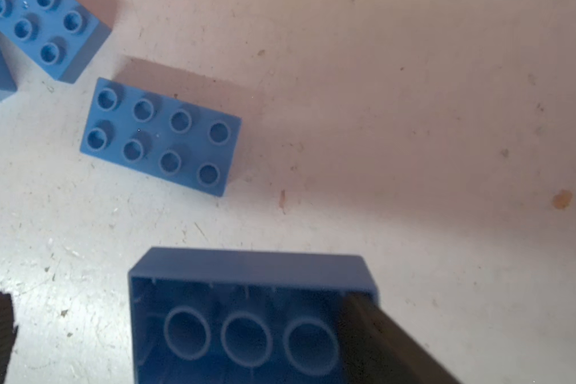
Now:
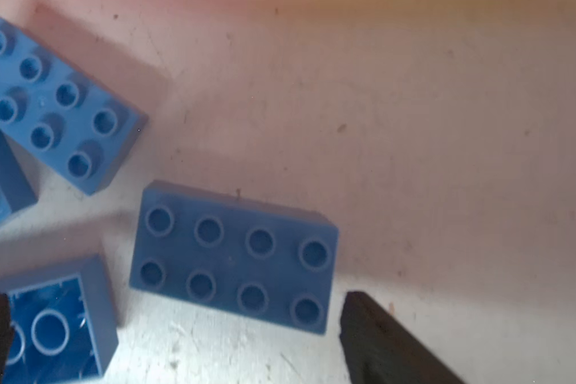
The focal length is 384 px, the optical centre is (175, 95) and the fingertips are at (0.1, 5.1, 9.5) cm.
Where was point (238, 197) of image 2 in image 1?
[174, 98]
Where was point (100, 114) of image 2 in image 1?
[68, 15]
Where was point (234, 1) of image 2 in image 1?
out of view
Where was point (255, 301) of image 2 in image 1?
[171, 165]
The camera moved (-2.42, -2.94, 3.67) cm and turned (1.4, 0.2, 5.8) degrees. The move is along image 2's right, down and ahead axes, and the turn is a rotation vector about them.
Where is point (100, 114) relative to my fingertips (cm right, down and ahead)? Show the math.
Match in image 1: (68, 15)
Lens distortion: small, but non-square pixels can throw off triangulation
Depth ~ 13.1 cm
Right of the camera = (x - centre x) * depth / focal length = (100 - 175) * 13.1 / 384 = -2.6 cm
Down from the camera = (y - centre y) * depth / focal length = (114 - 95) * 13.1 / 384 = 0.6 cm
Offset = (right, down, depth) - fingertips = (-2.6, 0.6, 13.1) - (0.1, 5.1, 9.5) = (-2.7, -4.5, 3.6) cm
Would the fingertips close on that exact spot? no
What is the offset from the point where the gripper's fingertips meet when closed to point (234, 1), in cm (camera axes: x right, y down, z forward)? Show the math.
Match in image 1: out of view, so can't triangulate
Depth ~ 15.0 cm
Right of the camera ~ 2.3 cm
Down from the camera ~ -3.4 cm
Offset = (right, down, depth) - fingertips = (2.3, -3.4, 15.0) - (0.1, 5.1, 9.5) = (2.2, -8.5, 5.5) cm
Would the fingertips close on that exact spot? no
